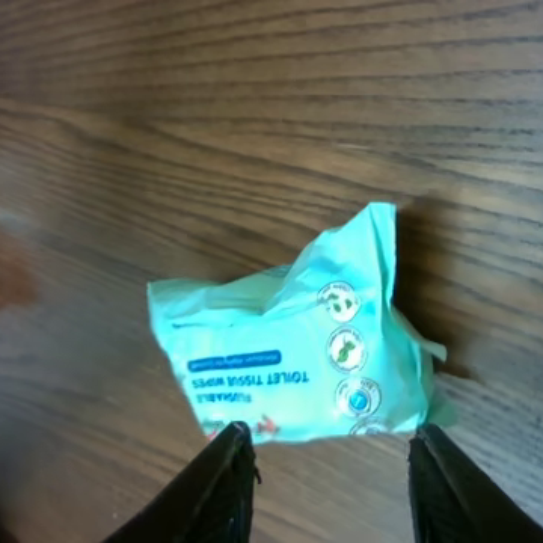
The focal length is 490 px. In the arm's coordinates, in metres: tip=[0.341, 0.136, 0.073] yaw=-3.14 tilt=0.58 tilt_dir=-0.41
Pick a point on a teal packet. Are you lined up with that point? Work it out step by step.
Teal packet: at (297, 353)
Spot straight below the gripper: (434, 350)
Error right in the image: about -0.040 m
Error up in the image: about -0.005 m
Image right, in the arm's axes = (cos(yaw), sin(yaw)) = (cos(-3.14), sin(-3.14)) = (-1.000, -0.002)
Image up, in the arm's axes = (-sin(yaw), cos(yaw)) = (0.002, -1.000)
Move = error right * image right + error up * image up = -0.040 * (-1.000, -0.002) + (-0.005) * (0.002, -1.000) = (0.040, 0.005) m
Target = tip + move = (0.341, 0.136) + (0.040, 0.005) = (0.381, 0.141) m
Length of the move = sqrt(0.040^2 + 0.005^2) = 0.040 m
Lined up (within 0.02 m)? 0.040 >= 0.02, so no
